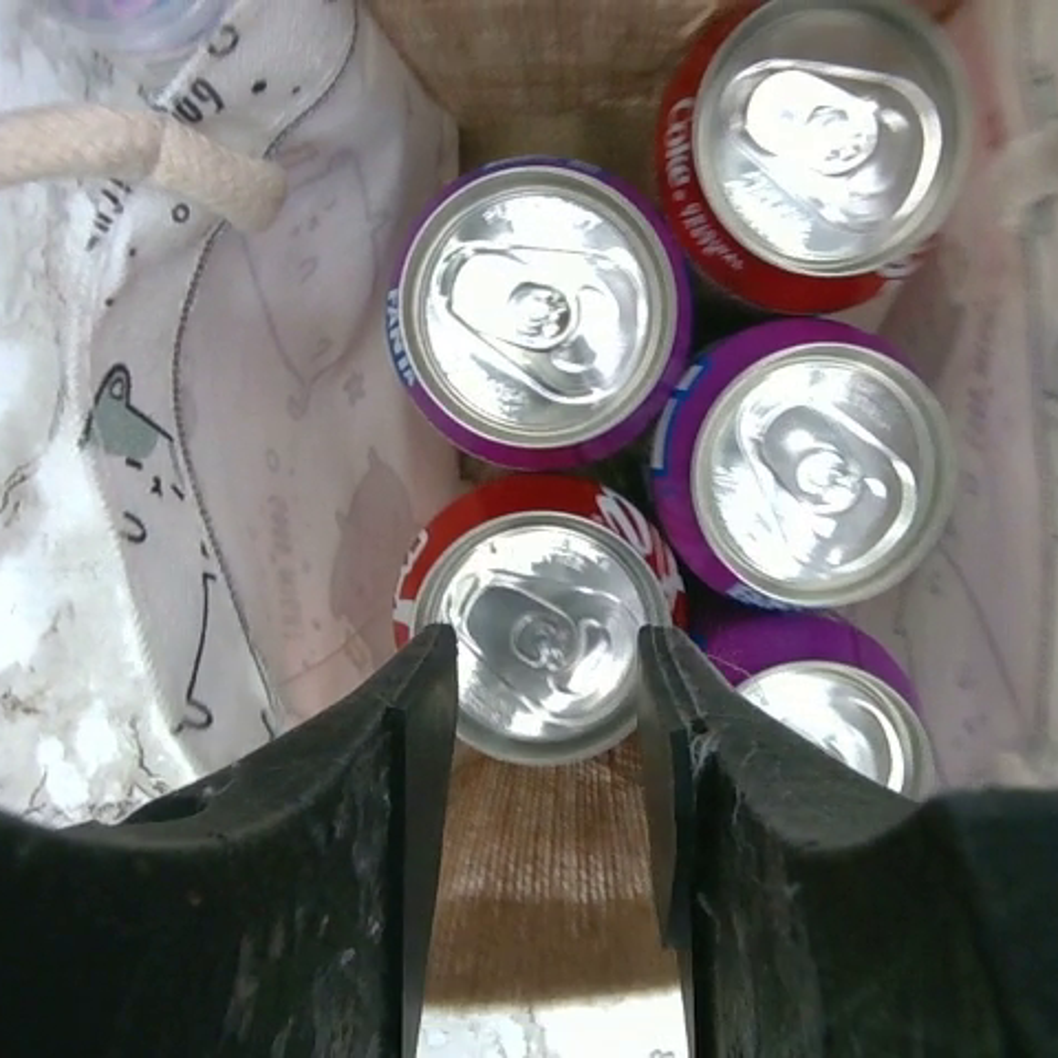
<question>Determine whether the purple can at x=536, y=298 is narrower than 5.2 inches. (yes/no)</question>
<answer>yes</answer>
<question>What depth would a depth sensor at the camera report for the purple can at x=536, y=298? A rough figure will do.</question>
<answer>7 inches</answer>
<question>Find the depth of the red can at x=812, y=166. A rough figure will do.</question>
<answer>7 inches</answer>
